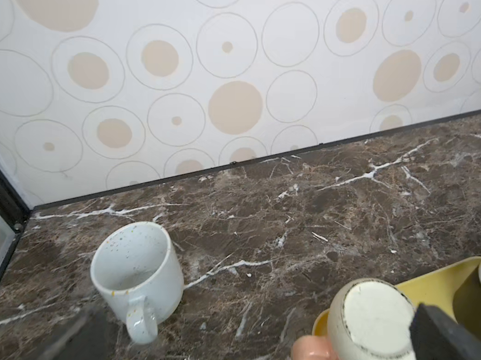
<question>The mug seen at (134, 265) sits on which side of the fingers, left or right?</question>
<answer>Left.</answer>
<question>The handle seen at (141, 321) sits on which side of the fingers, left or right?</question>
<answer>Left.</answer>
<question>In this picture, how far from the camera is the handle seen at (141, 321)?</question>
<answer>Around 0.309 meters.</answer>
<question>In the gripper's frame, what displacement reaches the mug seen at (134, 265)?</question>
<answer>Left by 0.166 meters / down by 0.229 meters / forward by 0.245 meters.</answer>
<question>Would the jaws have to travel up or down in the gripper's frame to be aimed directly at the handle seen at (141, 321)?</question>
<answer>Down.</answer>
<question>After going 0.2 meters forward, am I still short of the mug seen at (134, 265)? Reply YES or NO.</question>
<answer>YES.</answer>
